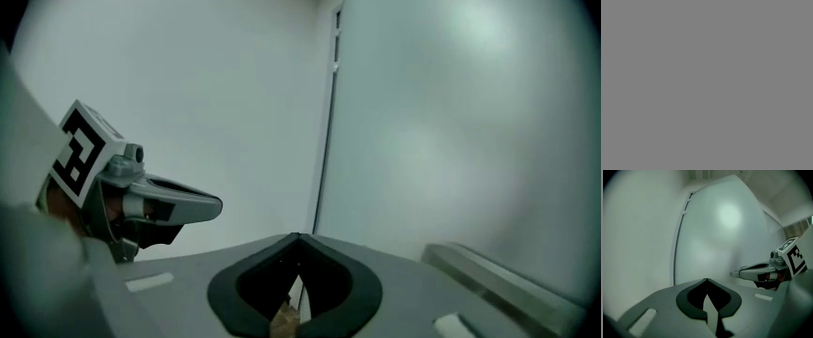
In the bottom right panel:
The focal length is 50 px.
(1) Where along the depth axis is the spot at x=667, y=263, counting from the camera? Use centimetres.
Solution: 53.7 cm
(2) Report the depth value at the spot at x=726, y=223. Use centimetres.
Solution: 67.9 cm
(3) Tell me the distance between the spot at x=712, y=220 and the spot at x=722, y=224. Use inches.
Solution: 5.8 in
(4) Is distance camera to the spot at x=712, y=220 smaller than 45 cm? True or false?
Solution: false
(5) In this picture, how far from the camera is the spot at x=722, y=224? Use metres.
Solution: 0.678 m
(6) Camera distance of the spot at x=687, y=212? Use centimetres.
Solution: 67.2 cm
